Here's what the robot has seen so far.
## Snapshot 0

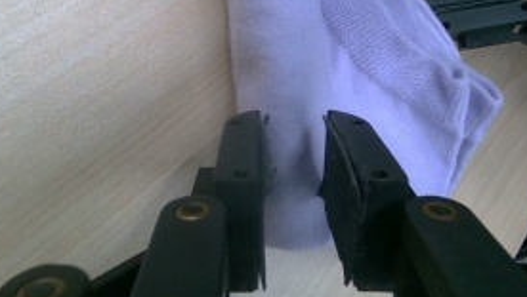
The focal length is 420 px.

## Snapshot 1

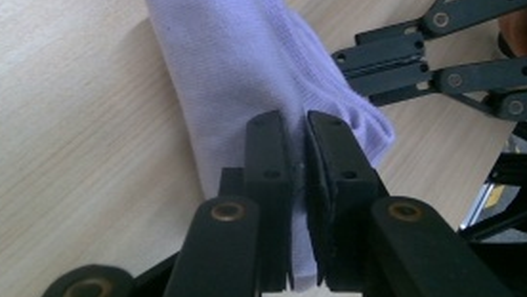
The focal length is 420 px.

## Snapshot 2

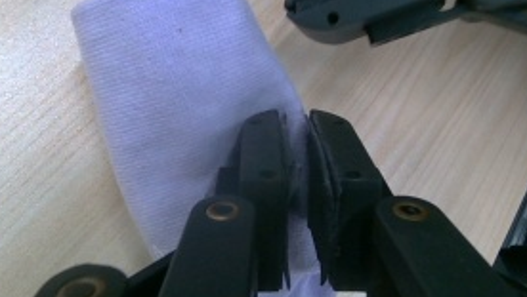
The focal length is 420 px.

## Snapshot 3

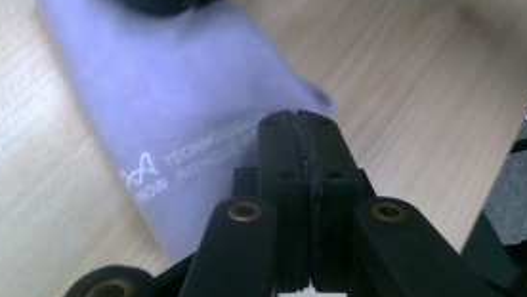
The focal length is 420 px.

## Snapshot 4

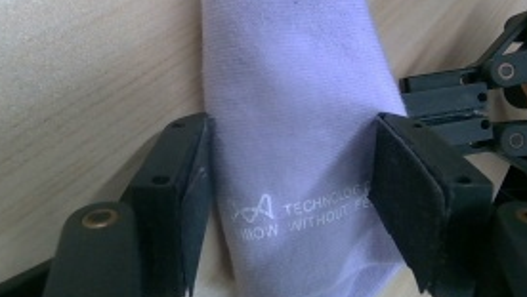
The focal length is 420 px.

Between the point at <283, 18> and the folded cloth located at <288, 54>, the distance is 8 millimetres.
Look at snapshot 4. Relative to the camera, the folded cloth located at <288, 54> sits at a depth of 89 millimetres.
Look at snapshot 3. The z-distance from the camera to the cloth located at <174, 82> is 95 millimetres.
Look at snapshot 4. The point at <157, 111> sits 101 millimetres from the camera.
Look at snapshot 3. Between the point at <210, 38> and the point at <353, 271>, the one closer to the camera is the point at <353, 271>.
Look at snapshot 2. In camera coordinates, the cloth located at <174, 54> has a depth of 92 millimetres.
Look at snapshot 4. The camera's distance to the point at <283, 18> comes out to 88 millimetres.
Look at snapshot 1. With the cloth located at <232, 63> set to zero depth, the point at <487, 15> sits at 46 millimetres.
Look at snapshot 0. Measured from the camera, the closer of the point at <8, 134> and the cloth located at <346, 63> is the point at <8, 134>.
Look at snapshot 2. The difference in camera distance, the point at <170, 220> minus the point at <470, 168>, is -79 millimetres.
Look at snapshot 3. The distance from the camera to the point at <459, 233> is 165 millimetres.
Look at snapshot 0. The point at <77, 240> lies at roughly 106 millimetres from the camera.
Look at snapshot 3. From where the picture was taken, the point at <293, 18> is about 147 millimetres away.
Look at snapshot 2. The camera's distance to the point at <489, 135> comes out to 178 millimetres.
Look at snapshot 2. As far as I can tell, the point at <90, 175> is 109 millimetres from the camera.
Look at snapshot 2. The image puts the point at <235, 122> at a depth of 86 millimetres.
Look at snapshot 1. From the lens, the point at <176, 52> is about 98 millimetres away.
